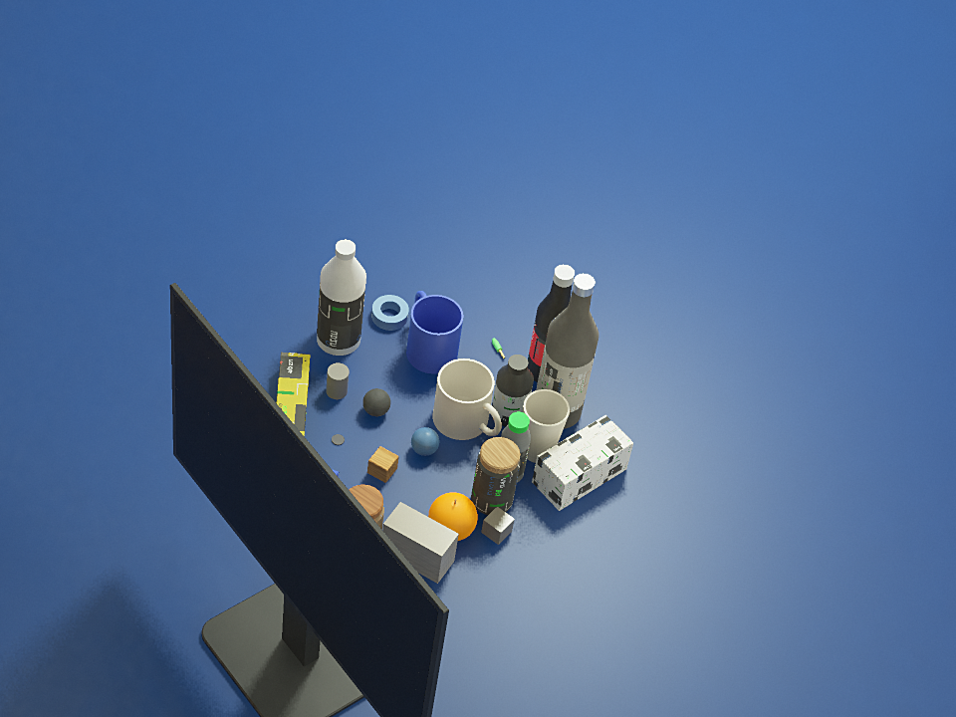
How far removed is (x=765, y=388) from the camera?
3.297 metres

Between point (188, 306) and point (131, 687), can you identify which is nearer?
point (188, 306)

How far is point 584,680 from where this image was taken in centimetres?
292.5

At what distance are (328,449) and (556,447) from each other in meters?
0.344

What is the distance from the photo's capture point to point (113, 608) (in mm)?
2922

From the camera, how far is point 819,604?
304.6 centimetres

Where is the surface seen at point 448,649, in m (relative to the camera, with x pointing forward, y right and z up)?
(2.935, -0.041, -0.410)

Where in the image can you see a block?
(382,464)

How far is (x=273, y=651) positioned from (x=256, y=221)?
822mm

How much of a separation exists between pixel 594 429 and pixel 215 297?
0.649 m

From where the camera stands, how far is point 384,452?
3.101m

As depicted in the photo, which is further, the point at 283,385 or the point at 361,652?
the point at 283,385

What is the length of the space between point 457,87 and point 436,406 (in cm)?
75.0

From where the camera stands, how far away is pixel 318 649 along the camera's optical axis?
2873 millimetres

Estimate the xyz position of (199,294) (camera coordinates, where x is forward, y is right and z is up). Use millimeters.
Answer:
(3302, -441, 102)

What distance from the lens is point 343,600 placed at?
261.9 cm

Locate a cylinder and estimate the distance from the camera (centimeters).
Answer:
(337, 380), 316.1 centimeters

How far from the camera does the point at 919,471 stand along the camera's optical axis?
3.223 metres

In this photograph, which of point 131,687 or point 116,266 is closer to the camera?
point 131,687
